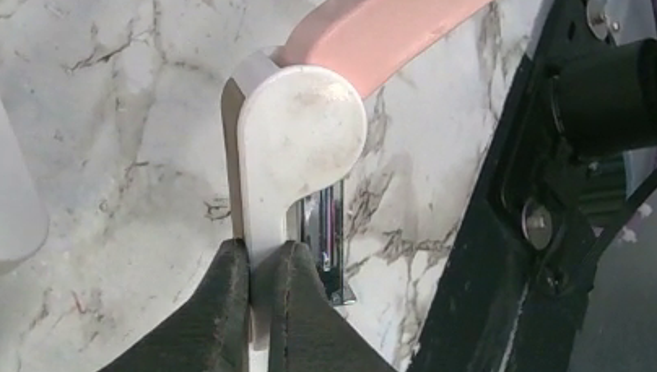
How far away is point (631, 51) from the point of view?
398 mm

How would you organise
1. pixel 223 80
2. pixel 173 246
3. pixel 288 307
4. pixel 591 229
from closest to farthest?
pixel 288 307 < pixel 173 246 < pixel 223 80 < pixel 591 229

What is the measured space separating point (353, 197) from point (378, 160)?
2.5cm

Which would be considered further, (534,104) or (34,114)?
(534,104)

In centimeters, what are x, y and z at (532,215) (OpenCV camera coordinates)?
(11.5, 1.6, 40.5)

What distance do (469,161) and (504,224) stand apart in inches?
1.68

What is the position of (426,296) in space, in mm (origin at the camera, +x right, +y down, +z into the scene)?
(47, 53, 342)

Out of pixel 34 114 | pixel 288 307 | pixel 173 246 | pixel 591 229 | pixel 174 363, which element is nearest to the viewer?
pixel 174 363

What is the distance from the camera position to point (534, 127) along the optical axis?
1.357 feet

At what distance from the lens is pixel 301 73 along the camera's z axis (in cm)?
13.3

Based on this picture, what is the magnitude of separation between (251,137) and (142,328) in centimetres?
12.6

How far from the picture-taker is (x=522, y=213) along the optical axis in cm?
39.8

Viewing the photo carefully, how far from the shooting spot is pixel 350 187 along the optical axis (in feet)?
1.031

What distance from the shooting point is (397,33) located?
0.138 meters

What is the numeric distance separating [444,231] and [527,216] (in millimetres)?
69

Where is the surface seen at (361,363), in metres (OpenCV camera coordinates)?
(0.004, 0.021, 0.084)

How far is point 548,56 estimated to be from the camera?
44.0 centimetres

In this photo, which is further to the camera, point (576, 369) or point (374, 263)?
point (576, 369)

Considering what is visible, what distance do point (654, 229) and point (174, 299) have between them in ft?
1.346

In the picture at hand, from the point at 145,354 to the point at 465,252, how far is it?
295mm

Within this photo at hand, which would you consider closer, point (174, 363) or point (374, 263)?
point (174, 363)

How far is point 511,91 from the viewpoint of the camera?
41.7cm

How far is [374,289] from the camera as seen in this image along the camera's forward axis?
317mm
